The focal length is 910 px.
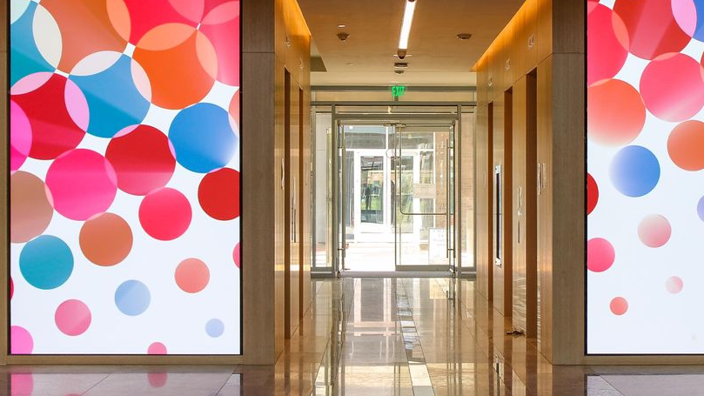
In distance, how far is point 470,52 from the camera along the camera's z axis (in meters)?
13.3

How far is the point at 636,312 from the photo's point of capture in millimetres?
8677

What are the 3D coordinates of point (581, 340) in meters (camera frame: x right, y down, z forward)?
(2.19, 1.36, 8.67)

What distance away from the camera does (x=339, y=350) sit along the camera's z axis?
9497 mm

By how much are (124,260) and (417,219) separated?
10.1 meters

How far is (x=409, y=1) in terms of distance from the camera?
9431mm

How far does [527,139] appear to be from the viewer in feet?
34.6

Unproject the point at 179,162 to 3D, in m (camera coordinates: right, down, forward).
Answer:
(-1.64, -0.34, 8.87)

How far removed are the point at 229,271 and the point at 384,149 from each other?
32.3ft

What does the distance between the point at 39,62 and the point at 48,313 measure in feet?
7.87

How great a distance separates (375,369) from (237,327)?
1.41 meters

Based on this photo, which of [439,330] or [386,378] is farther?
[439,330]

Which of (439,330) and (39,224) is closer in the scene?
(39,224)

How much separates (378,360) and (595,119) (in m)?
3.13

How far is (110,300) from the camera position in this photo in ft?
29.3

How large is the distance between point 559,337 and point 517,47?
382 cm

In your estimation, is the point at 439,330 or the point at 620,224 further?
the point at 439,330

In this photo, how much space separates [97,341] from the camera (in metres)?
8.94

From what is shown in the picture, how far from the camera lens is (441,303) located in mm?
13442

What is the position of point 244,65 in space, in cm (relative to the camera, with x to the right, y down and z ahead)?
(-102, -126, 876)

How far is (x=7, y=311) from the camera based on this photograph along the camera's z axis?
29.5 feet
